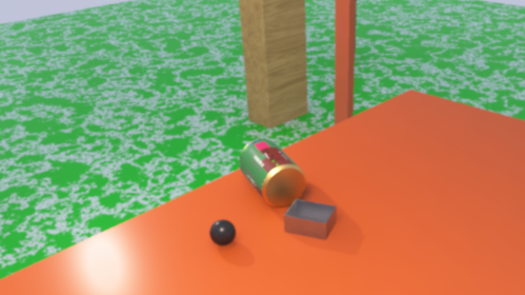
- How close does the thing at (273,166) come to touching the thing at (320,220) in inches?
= 1.0
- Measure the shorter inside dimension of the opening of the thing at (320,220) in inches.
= 1.7
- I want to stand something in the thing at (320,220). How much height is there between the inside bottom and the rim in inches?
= 1.1
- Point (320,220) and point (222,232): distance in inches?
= 6.0
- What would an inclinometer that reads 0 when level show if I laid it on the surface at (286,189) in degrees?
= 90
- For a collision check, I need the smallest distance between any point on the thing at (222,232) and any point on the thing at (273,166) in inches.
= 3.0
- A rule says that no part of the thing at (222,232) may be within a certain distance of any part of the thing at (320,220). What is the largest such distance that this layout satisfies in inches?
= 2.7
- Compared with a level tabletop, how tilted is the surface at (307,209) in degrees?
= 90
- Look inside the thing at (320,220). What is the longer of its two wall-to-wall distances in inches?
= 2.4
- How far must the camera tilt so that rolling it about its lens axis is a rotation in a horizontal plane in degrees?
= 64
